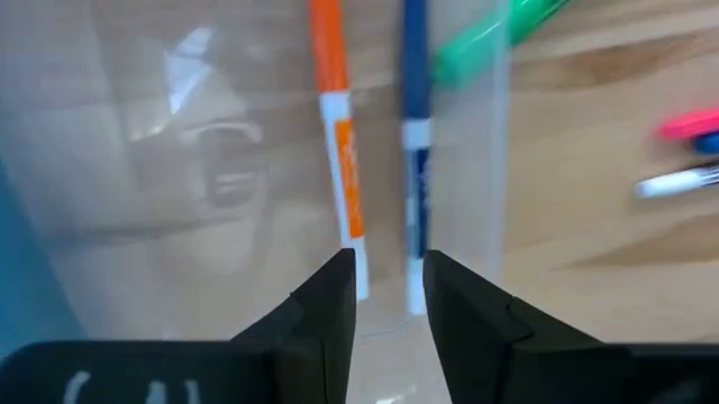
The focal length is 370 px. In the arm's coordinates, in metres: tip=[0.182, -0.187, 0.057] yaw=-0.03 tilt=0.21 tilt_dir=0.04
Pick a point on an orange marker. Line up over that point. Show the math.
Orange marker: at (338, 150)
Going straight down, the gripper lands at: (360, 209)
Error right in the image ≈ -0.009 m
Error up in the image ≈ 0.026 m
Image right, in the arm's axes = (cos(yaw), sin(yaw)) = (cos(-0.03), sin(-0.03)) = (1.000, -0.030)
Image up, in the arm's axes = (-sin(yaw), cos(yaw)) = (0.030, 1.000)
Move = error right × image right + error up × image up = -0.009 × (1.000, -0.030) + 0.026 × (0.030, 1.000) = (-0.008, 0.026) m
Target = tip + move = (0.182, -0.187) + (-0.008, 0.026) = (0.174, -0.161) m
Distance to move = √((-0.008)² + 0.026²) = 0.027 m
Already lined up (within 0.02 m)? 0.027 ≥ 0.02, so no
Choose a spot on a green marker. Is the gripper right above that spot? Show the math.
Green marker: at (463, 56)
Going straight down, the gripper lands at: (360, 209)
Error right in the image ≈ 0.040 m
Error up in the image ≈ 0.062 m
Image right, in the arm's axes = (cos(yaw), sin(yaw)) = (cos(-0.03), sin(-0.03)) = (1.000, -0.030)
Image up, in the arm's axes = (-sin(yaw), cos(yaw)) = (0.030, 1.000)
Move = error right × image right + error up × image up = 0.040 × (1.000, -0.030) + 0.062 × (0.030, 1.000) = (0.042, 0.061) m
Target = tip + move = (0.182, -0.187) + (0.042, 0.061) = (0.224, -0.126) m
Distance to move = √(0.042² + 0.061²) = 0.074 m
Lined up (within 0.02 m)? 0.074 ≥ 0.02, so no
